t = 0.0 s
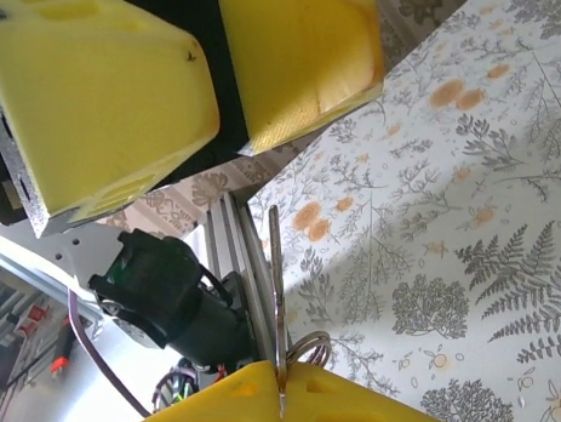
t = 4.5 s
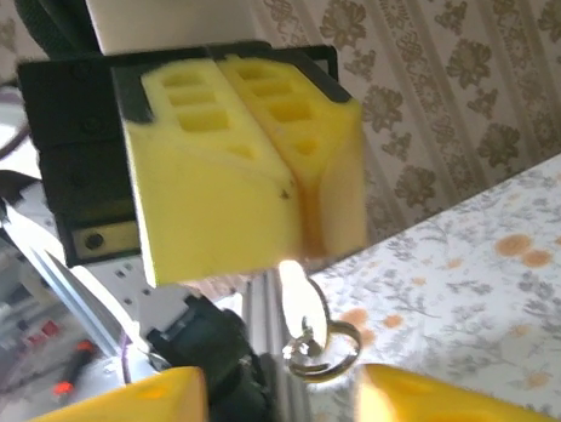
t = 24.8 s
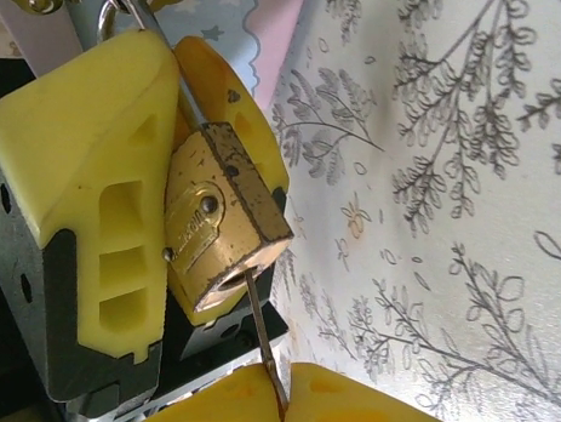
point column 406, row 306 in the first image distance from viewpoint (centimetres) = 36.4
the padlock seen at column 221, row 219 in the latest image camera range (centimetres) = 8.4
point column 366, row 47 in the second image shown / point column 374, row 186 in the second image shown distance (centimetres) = 20.8
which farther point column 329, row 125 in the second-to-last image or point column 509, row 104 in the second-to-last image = point column 509, row 104 in the second-to-last image
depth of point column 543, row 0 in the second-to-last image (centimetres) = 66.3
